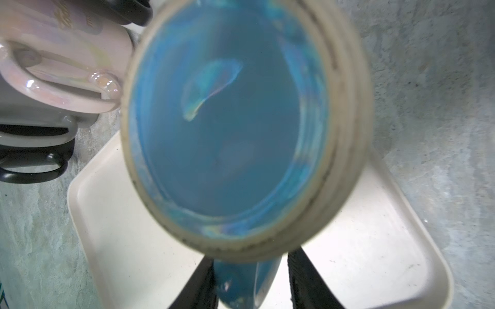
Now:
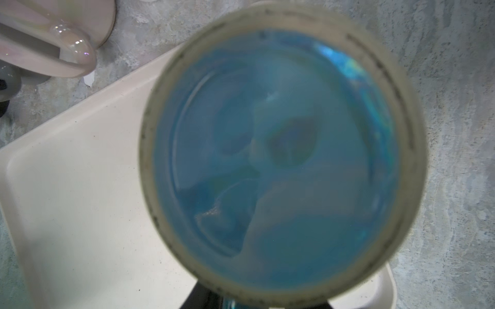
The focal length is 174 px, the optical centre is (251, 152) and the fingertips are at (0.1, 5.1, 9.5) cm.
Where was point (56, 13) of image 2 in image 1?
[93, 65]
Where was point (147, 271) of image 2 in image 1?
[185, 272]
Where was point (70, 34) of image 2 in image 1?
[102, 79]
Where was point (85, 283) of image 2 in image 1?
[139, 288]
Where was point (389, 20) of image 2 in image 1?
out of view
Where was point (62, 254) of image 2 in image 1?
[120, 262]
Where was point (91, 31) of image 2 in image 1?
[117, 73]
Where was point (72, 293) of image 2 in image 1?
[130, 297]
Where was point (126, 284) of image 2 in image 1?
[169, 286]
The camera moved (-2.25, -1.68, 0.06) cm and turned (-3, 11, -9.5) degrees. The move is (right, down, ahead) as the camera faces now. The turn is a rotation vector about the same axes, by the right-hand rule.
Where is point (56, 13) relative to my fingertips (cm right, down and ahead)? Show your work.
In image 1: (93, 65)
Lens distortion: small, but non-square pixels can throw off triangulation
Estimated depth ≈ 14.8 cm
Right of the camera ≈ -16.7 cm
Down from the camera ≈ -11.1 cm
From the fingertips = (right, down, depth) - fingertips = (-16.7, -11.1, 14.8) - (0.1, 5.1, 9.5) = (-16.8, -16.2, 5.3) cm
Between the fingers? no
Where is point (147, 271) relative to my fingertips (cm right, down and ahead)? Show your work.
In image 1: (185, 272)
Lens distortion: small
With the camera's turn undone = (185, 272) rotated by (3, -11, 9.5) degrees = (126, 255)
Parallax in x = 126 - 147 = -21 px
Pixels from centre = 126 - 251 = -125 px
Depth = (focal length · move right - pixels from centre · move ahead) / parallax = (174 · (-2.25) - (-125) · 0.06) / (-21) = (-391.5 - (-7.5)) / (-21) = -384 / (-21) = 18.3 cm
Right of the camera ≈ -11.0 cm
Down from the camera ≈ 11.7 cm
From the fingertips = (right, down, depth) - fingertips = (-11.0, 11.7, 18.3) - (0.1, 5.1, 9.5) = (-11.1, 6.6, 8.8) cm
Between the fingers? no
